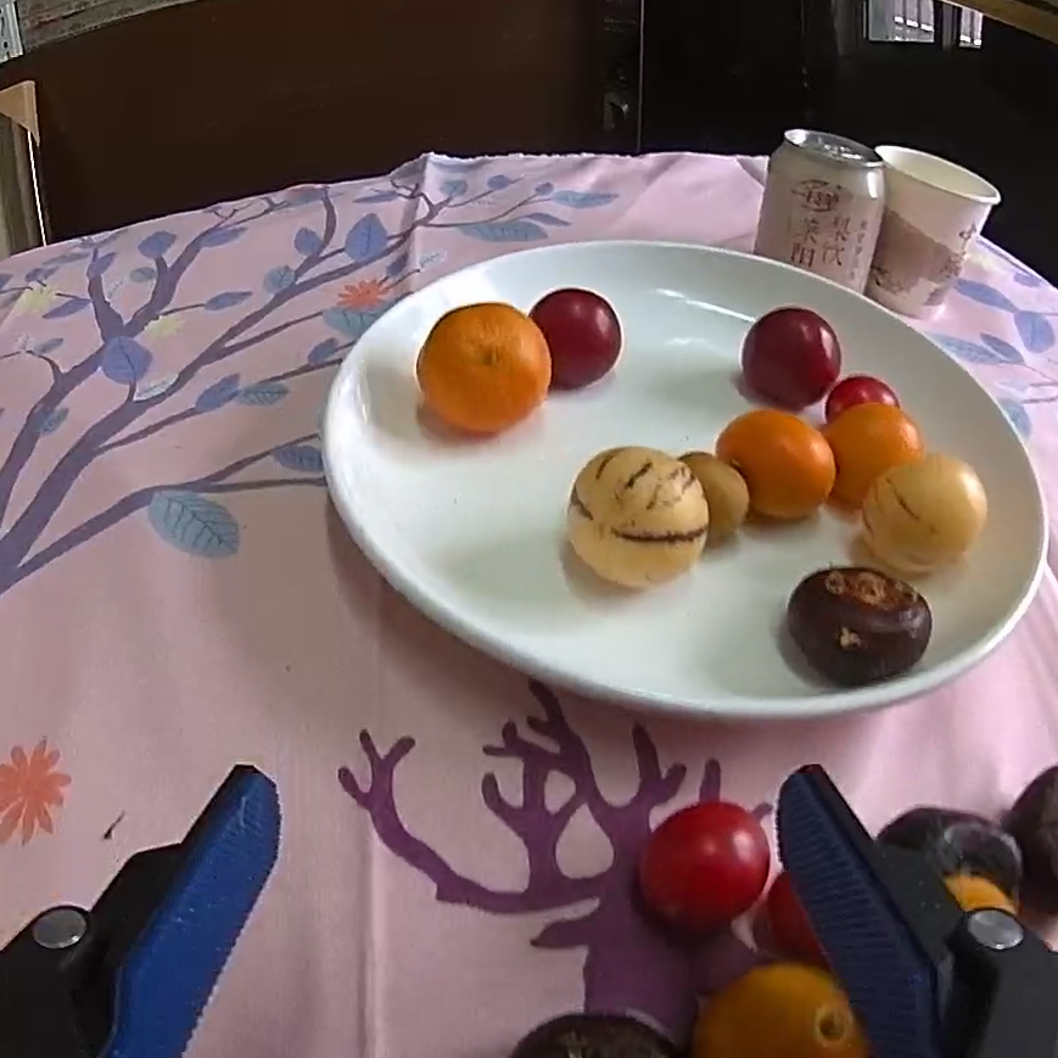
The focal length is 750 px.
Query: In a horizontally flipped copy of this image, which side of the paper cup would the large orange at (483, 367) be on, right or left?
Result: Right.
Query: Scanning this photo from bottom to top, which do you reach first, the dark brown fruit at (857, 625) or the paper cup?
Result: The dark brown fruit.
Query: Towing the dark brown fruit at (857, 625) and the paper cup away from the lens together, is the dark brown fruit at (857, 625) the trailing one?
Result: Yes.
Query: Does the dark brown fruit at (857, 625) miss out on being the more distant of it and the paper cup from the lens?
Result: Yes.
Query: Suppose the image is rotated 180 degrees. Which of the dark brown fruit at (857, 625) or the paper cup would end up nearer the top edge?
Result: The dark brown fruit.
Query: Suppose the paper cup is centered in the frame; which way should the camera turn to center the large orange at (483, 367) instead, right or left?
Result: Left.
